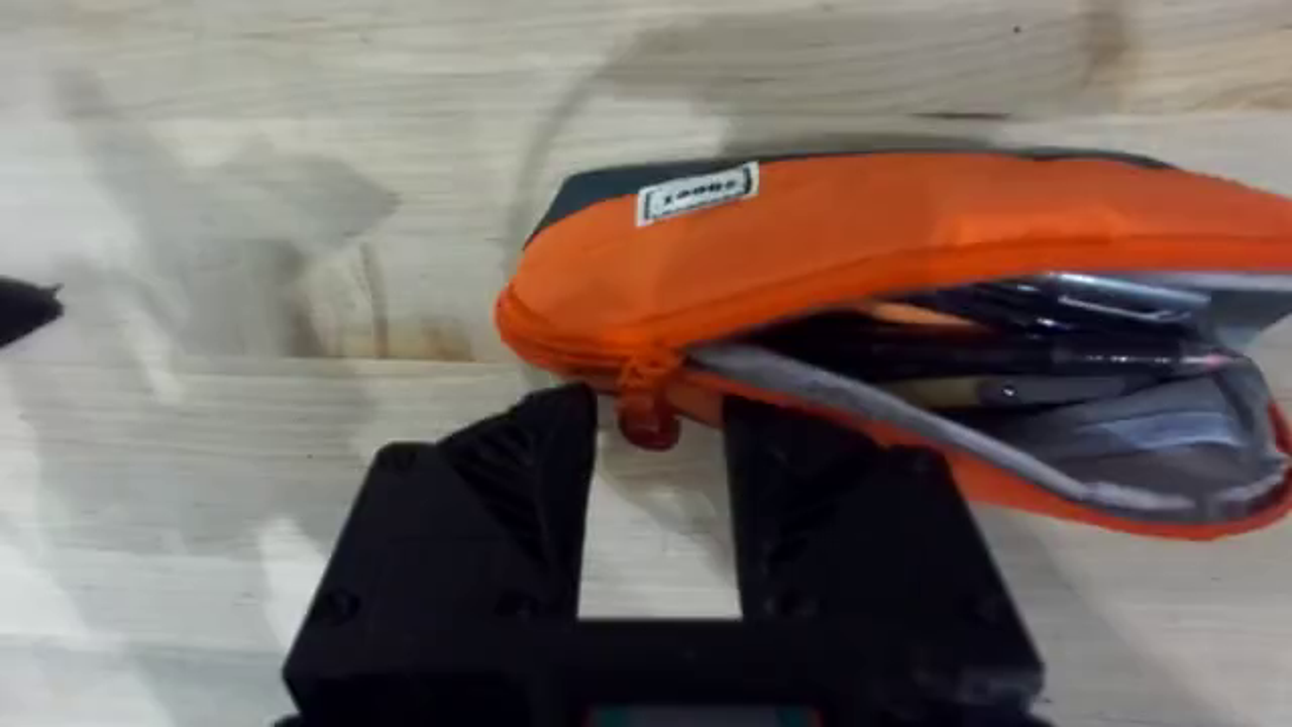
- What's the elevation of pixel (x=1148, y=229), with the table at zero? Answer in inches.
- ~4 in.
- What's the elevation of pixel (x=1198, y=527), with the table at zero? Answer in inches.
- ~3 in.
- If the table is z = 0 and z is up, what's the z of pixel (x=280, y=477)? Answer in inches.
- ~0 in.
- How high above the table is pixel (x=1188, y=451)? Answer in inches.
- ~2 in.
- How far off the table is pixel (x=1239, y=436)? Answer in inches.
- ~2 in.
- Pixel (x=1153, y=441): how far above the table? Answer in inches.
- ~2 in.
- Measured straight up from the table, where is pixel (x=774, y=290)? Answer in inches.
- ~4 in.
